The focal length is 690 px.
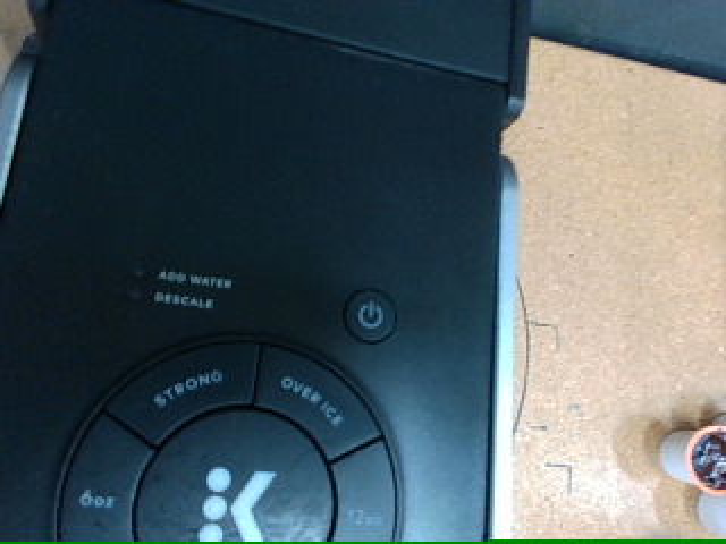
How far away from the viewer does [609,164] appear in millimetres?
559

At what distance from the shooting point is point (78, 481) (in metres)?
0.13

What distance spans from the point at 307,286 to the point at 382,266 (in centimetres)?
1.8

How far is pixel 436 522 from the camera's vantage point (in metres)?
0.15

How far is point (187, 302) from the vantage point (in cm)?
14.5

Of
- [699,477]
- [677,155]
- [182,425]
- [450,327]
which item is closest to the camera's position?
[182,425]

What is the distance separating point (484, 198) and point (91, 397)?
9.9 centimetres

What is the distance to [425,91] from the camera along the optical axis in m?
0.17

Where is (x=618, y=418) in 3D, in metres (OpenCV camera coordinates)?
(0.180, 0.109, 0.517)

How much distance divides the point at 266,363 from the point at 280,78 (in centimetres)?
6.6

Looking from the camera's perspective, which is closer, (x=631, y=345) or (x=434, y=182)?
(x=434, y=182)

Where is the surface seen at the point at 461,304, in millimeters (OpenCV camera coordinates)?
(20, 8, 163)

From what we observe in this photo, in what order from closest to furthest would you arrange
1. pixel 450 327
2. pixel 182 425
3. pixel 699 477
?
pixel 182 425
pixel 450 327
pixel 699 477

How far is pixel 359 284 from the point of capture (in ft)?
0.51

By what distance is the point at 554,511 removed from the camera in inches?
19.25

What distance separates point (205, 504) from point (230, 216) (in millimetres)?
60

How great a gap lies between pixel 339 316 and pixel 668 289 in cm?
46.5

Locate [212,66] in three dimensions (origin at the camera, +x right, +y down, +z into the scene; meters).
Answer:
(-0.037, -0.046, 0.158)

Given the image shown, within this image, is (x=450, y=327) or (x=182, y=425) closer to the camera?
(x=182, y=425)

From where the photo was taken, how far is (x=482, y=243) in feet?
0.55

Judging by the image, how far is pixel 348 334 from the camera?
15.3 cm

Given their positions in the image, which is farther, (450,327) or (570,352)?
(570,352)

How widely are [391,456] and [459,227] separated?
0.183ft
